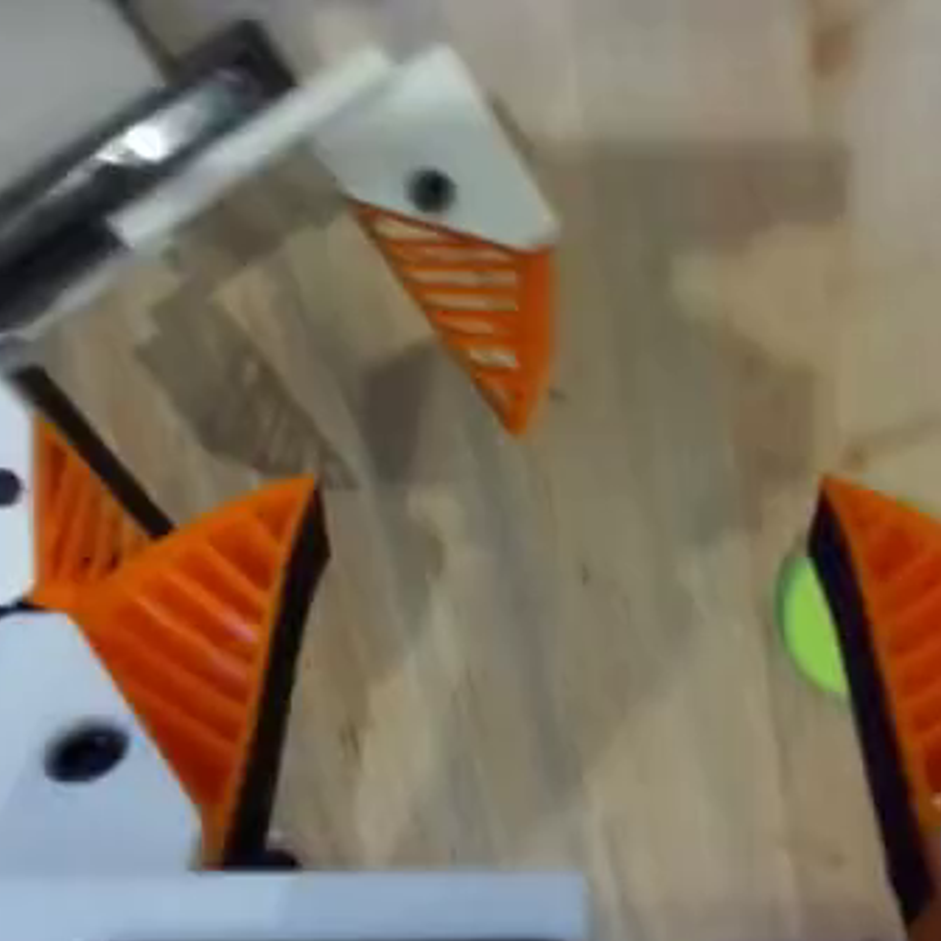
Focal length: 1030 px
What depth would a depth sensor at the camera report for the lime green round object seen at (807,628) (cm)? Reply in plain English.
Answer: It's about 45.3 cm away.
